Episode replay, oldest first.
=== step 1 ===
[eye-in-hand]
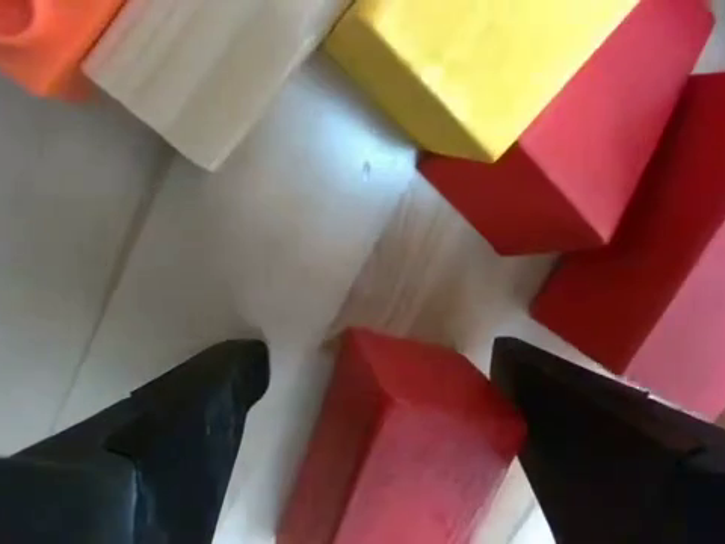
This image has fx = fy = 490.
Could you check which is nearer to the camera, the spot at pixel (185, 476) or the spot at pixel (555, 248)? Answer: spot at pixel (185, 476)
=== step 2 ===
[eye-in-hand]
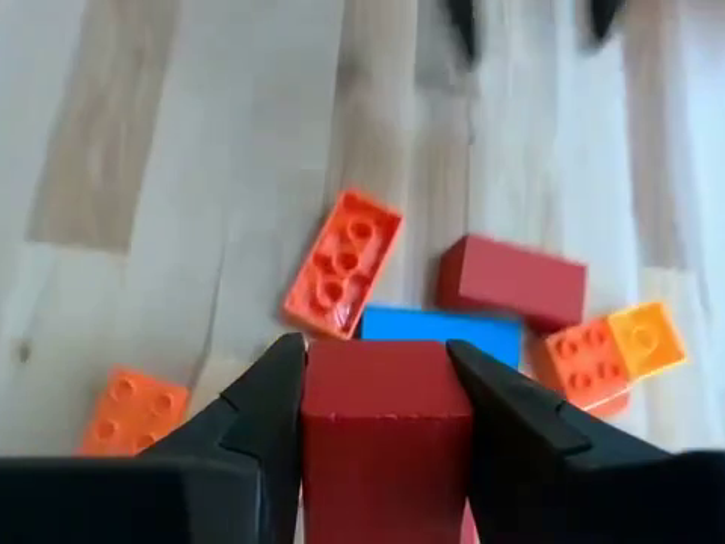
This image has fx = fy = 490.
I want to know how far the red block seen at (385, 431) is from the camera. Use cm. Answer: 8.1
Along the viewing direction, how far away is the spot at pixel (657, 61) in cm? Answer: 31.8
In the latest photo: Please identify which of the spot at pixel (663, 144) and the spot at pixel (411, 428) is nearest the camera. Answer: spot at pixel (411, 428)
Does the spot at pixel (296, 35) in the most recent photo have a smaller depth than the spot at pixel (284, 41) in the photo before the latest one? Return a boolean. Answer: False
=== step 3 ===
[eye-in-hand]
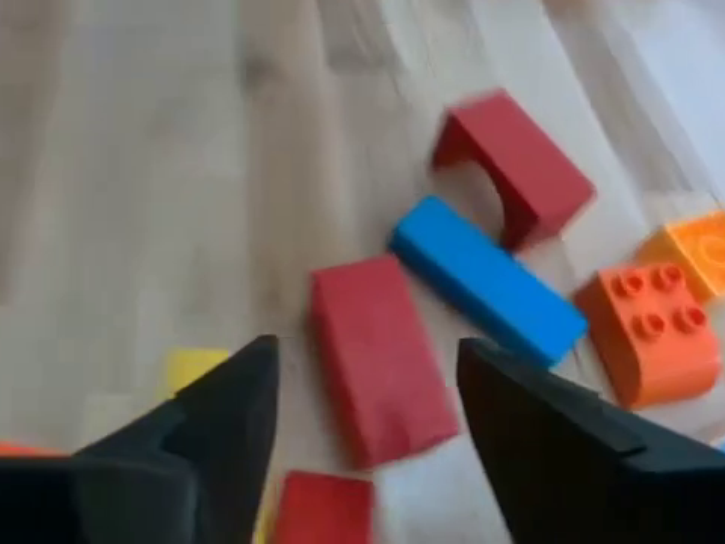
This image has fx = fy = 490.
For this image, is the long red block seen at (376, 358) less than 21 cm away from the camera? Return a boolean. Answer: True
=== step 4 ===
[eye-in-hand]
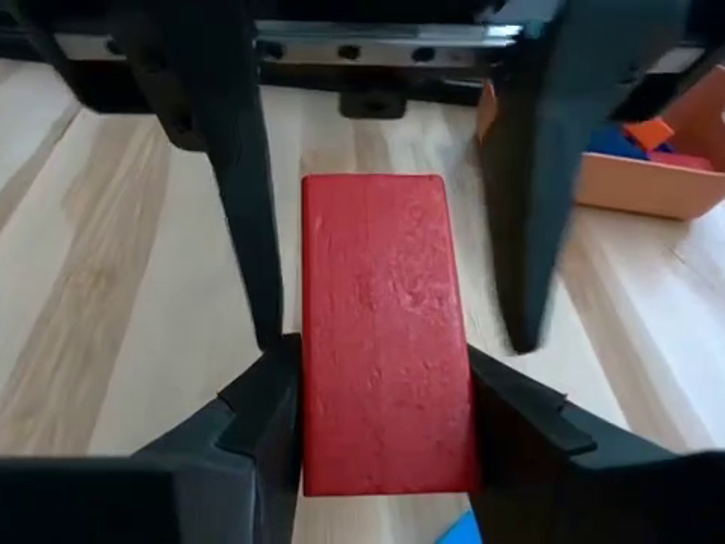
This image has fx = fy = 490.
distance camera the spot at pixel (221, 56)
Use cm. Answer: 10.2
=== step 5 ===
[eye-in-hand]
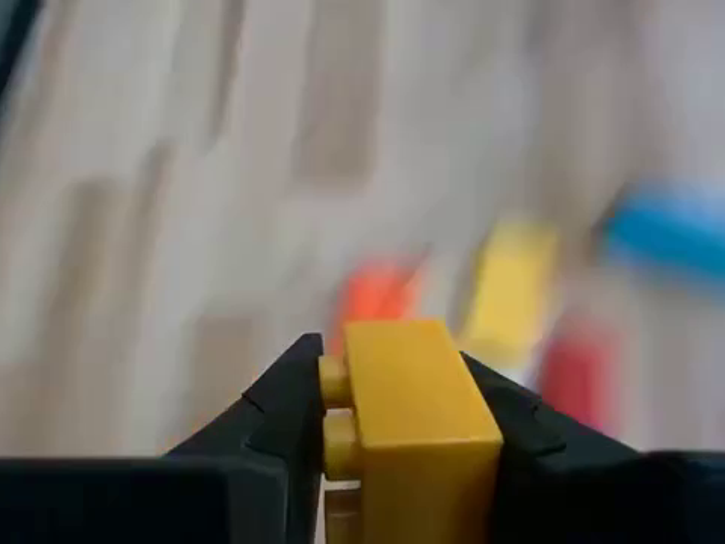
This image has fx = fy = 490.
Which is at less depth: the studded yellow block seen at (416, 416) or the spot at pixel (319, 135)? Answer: studded yellow block seen at (416, 416)
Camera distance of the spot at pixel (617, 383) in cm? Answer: 24.4
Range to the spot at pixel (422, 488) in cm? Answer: 6.8
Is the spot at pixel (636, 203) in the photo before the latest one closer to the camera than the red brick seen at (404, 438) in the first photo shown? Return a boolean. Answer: False
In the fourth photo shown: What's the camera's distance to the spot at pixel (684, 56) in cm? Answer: 13.7
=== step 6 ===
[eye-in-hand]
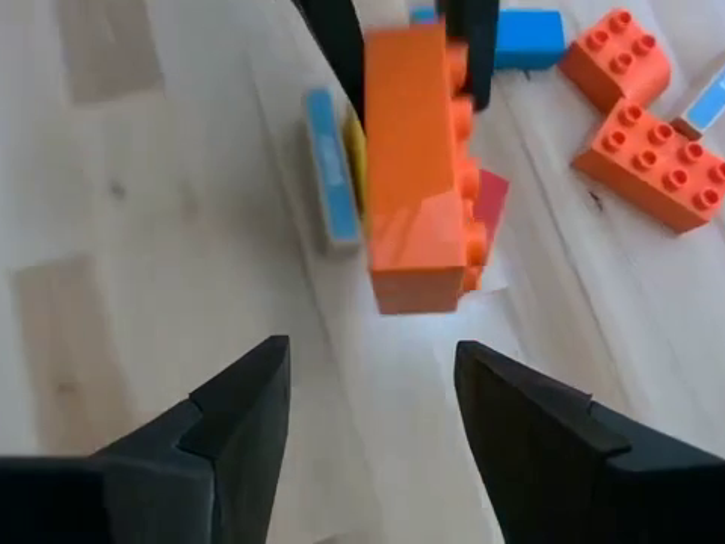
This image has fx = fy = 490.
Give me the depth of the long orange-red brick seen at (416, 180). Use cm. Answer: 10.0
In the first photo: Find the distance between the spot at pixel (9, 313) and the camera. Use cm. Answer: 8.7
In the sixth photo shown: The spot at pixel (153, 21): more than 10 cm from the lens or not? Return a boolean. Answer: True
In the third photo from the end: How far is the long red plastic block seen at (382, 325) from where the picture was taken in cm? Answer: 8.8
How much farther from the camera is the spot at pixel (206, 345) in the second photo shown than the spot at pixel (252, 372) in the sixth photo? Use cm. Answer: 13.2
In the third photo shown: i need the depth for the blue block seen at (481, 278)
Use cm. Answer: 18.0
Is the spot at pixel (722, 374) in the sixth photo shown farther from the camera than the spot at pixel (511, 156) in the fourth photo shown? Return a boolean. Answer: True
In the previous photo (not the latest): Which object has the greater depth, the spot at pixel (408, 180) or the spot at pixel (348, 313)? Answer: spot at pixel (408, 180)
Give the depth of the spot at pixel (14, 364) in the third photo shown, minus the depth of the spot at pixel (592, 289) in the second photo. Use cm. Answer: -10.9
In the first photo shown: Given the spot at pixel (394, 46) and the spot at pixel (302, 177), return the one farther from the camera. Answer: spot at pixel (302, 177)
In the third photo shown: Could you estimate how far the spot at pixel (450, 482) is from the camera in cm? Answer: 16.0
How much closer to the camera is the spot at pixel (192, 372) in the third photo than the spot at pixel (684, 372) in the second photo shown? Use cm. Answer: 12.9
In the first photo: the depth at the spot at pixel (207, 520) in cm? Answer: 7.9
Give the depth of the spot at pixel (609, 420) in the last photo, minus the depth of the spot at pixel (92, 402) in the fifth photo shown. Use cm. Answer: -16.3
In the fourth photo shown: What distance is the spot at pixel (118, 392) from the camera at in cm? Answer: 22.4
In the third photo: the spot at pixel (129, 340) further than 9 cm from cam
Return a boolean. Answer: True
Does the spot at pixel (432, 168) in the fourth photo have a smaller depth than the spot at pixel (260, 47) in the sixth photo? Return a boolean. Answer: False
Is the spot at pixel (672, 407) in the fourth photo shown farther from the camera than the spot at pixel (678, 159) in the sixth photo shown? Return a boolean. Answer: True
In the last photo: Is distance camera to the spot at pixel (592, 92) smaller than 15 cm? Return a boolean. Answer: False
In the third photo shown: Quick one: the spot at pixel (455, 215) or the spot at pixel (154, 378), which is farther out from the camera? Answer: spot at pixel (455, 215)
